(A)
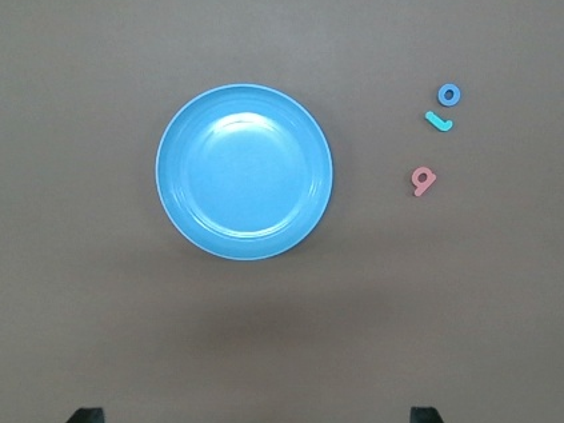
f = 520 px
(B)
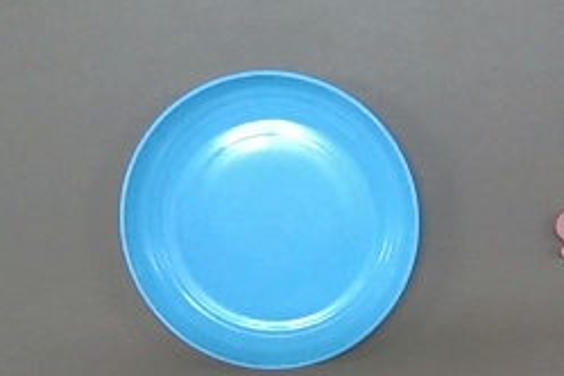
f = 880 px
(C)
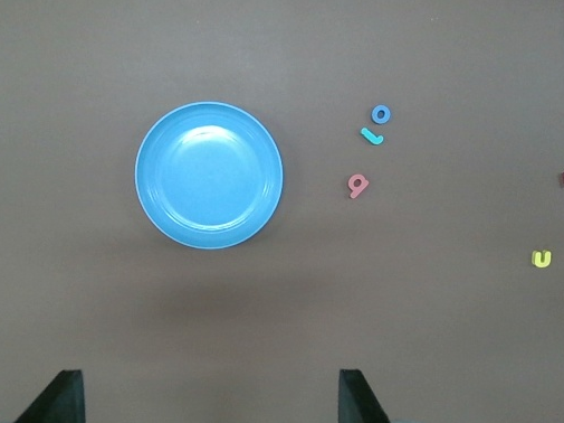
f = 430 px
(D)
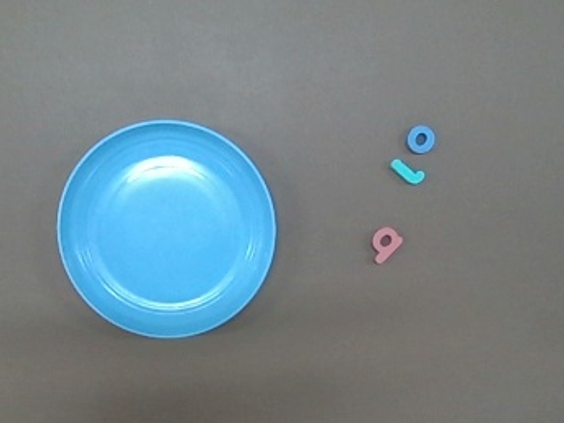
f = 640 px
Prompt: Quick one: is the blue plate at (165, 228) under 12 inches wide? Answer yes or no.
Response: Yes.

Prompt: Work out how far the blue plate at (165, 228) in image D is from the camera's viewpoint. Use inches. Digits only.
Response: 23.5

